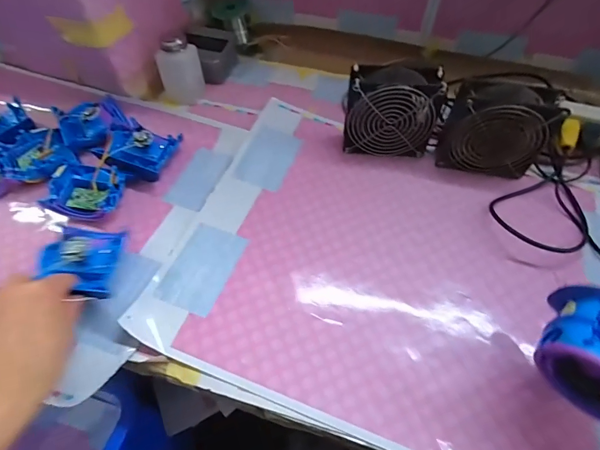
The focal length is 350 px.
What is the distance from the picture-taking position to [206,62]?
59.4cm

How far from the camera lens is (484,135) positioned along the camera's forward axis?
0.453 m

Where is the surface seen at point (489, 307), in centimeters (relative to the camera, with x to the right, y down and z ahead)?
(21.2, 9.2, 39.5)

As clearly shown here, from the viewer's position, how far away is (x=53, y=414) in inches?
27.62

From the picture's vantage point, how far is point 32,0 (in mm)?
483

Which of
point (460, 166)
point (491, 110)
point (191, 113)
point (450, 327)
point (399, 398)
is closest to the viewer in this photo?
point (399, 398)

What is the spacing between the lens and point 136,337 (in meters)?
0.362

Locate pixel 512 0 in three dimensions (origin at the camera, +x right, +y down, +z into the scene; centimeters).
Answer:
(29.9, -31.6, 49.7)

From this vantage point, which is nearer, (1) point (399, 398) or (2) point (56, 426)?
(1) point (399, 398)

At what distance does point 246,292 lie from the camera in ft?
1.329

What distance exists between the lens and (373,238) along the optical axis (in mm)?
442

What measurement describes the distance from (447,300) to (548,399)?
12.4cm

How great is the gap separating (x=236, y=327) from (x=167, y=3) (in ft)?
1.744

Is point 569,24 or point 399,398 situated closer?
point 399,398

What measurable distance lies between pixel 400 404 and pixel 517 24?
1.737ft

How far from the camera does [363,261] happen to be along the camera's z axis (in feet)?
1.400

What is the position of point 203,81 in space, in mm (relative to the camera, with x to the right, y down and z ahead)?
(-163, -243, 598)

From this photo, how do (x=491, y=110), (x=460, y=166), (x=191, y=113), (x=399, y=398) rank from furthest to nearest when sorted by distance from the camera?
(x=191, y=113), (x=460, y=166), (x=491, y=110), (x=399, y=398)

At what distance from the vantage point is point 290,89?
61.8cm

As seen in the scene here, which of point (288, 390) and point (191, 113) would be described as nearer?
point (288, 390)

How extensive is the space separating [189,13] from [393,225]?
0.530 meters

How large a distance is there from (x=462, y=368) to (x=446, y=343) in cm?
2.8

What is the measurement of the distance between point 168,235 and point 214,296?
10.6 cm
